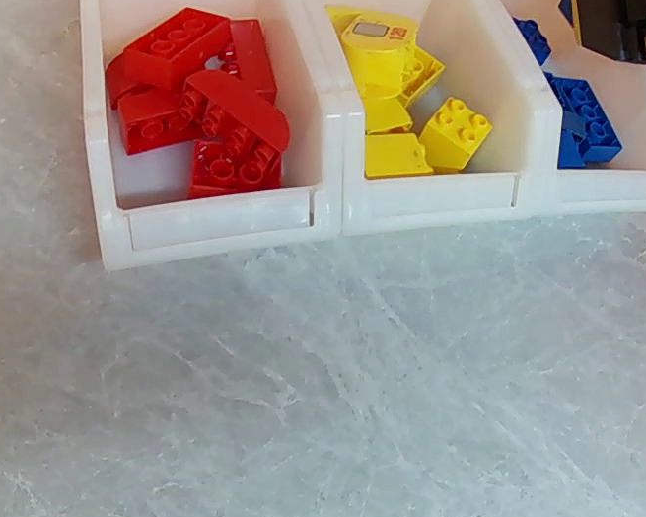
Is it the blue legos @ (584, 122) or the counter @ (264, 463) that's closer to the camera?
The counter is closer to the camera.
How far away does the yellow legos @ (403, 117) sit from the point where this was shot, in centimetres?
About 38.1 centimetres.
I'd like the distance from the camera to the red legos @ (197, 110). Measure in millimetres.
Depth: 337 millimetres.
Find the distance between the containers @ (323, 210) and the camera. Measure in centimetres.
33.3 centimetres.
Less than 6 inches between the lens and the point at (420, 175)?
nope
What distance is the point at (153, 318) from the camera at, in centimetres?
I'd say 33.0 centimetres.
